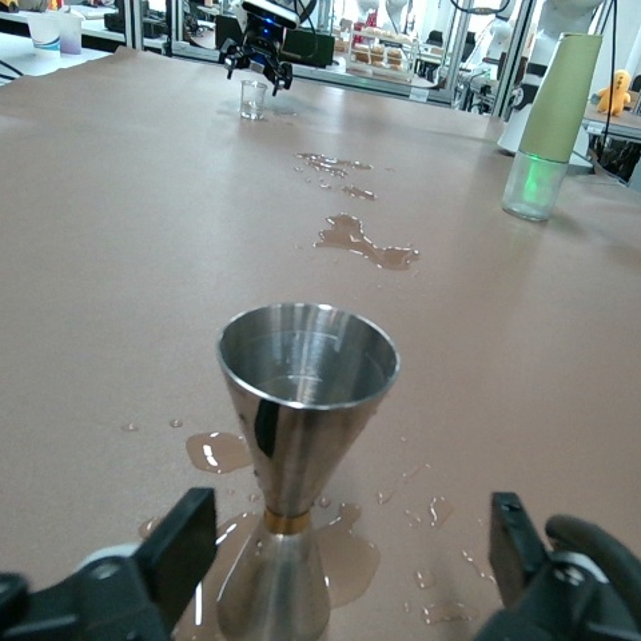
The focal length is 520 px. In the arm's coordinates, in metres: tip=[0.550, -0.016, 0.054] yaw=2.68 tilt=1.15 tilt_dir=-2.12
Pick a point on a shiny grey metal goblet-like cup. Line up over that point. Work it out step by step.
Shiny grey metal goblet-like cup: at (309, 370)
Where the gripper would land: (353, 521)
Offset right in the image ≈ -0.021 m
Offset up in the image ≈ 0.017 m
Image right, in the arm's axes = (cos(yaw), sin(yaw)) = (cos(2.68), sin(2.68)) = (-0.895, 0.445)
Image up, in the arm's axes = (-sin(yaw), cos(yaw)) = (-0.445, -0.895)
Move = offset right · image right + offset up · image up = -0.021 · (-0.895, 0.445) + 0.017 · (-0.445, -0.895) = (0.011, -0.025) m
Target = tip + move = (0.550, -0.016) + (0.011, -0.025) = (0.561, -0.041) m
Length of the move = √(0.011² + (-0.025)²) = 0.027 m
Lined up before the move (within 0.02 m)? 0.027 ≥ 0.02, so no
